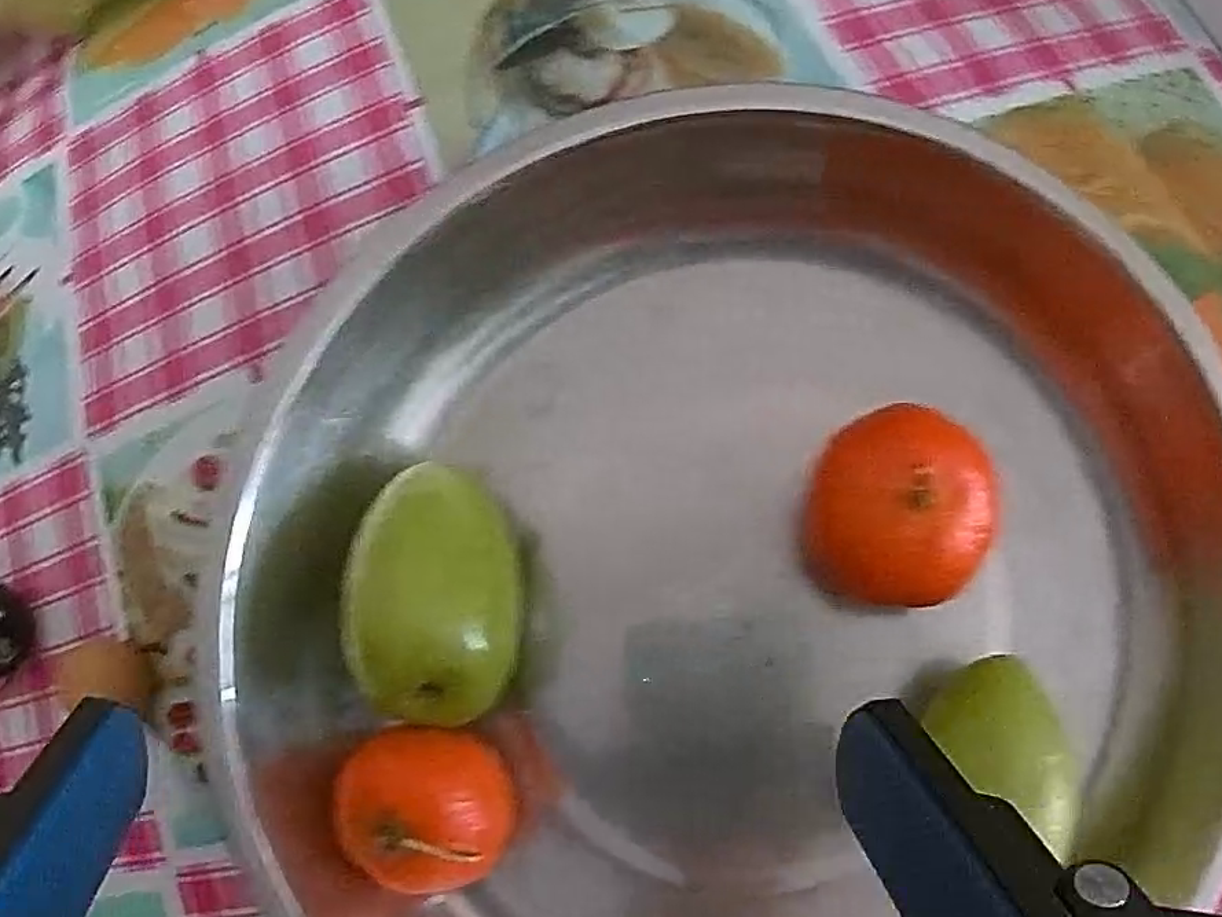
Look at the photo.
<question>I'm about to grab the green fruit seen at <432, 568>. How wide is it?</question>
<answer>3.6 cm</answer>
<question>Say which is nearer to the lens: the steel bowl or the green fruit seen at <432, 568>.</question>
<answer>the green fruit</answer>
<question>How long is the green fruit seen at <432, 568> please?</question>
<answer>5.4 cm</answer>
